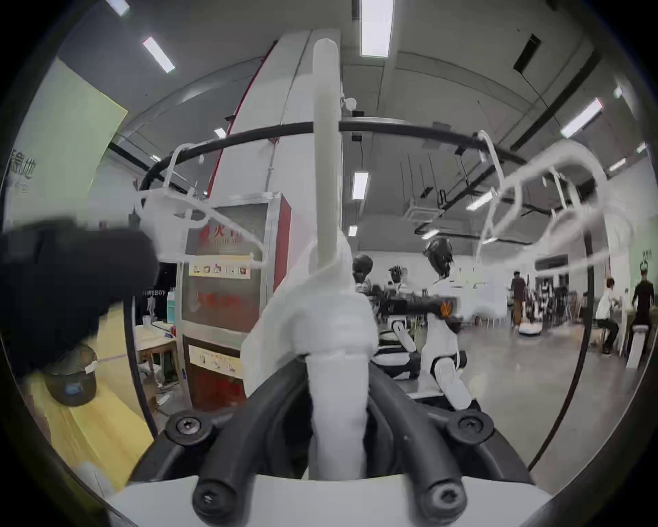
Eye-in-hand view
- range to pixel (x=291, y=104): 138.1 cm
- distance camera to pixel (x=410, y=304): 60.6 cm
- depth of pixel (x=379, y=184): 522.2 cm
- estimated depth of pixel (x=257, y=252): 98.1 cm
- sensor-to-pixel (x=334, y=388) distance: 7.0 cm
